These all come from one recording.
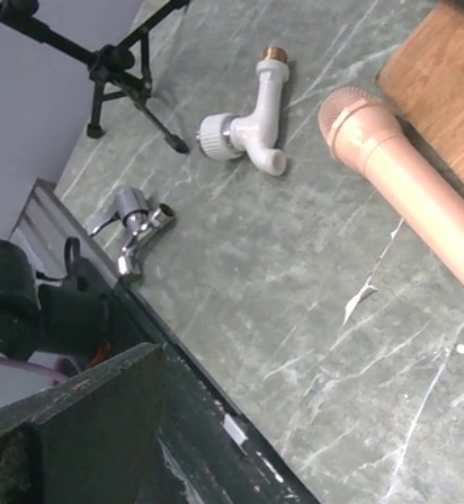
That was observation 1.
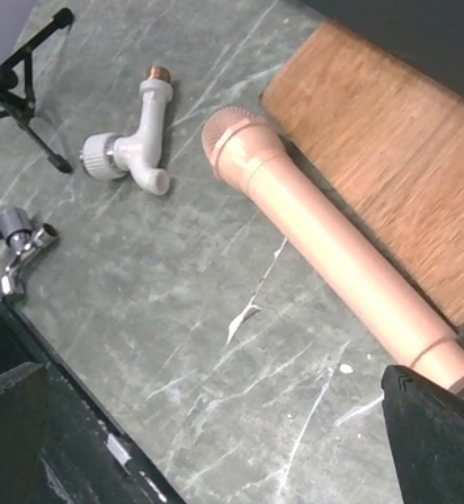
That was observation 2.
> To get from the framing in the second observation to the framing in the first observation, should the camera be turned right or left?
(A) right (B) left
(B) left
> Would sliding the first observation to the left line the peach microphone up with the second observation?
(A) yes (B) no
(A) yes
